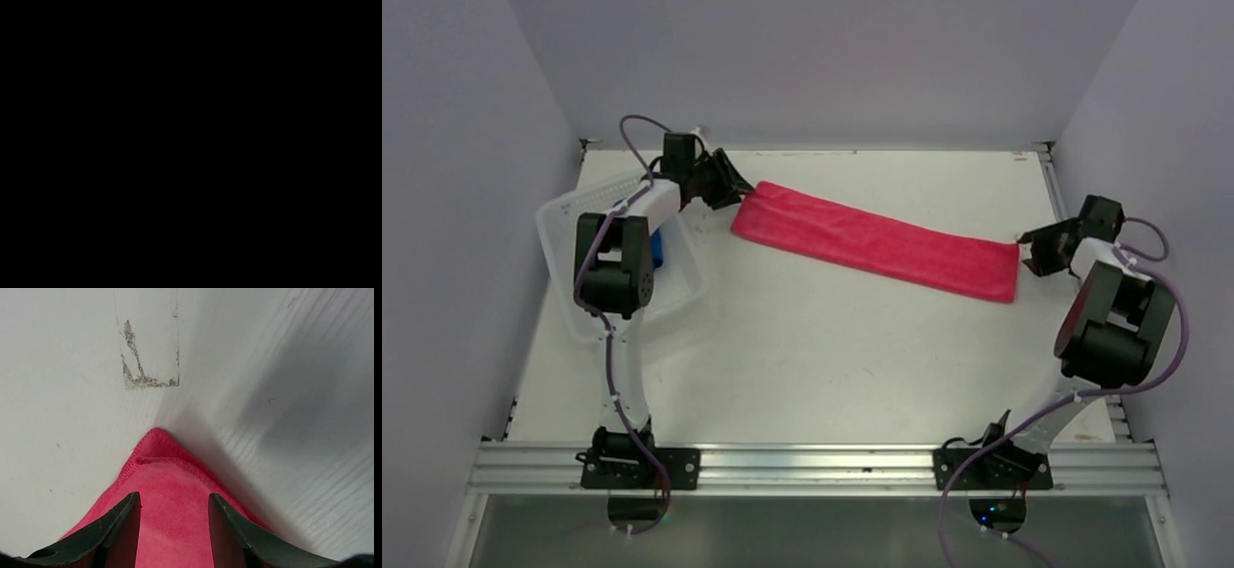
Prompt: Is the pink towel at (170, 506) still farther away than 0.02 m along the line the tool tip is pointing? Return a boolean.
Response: True

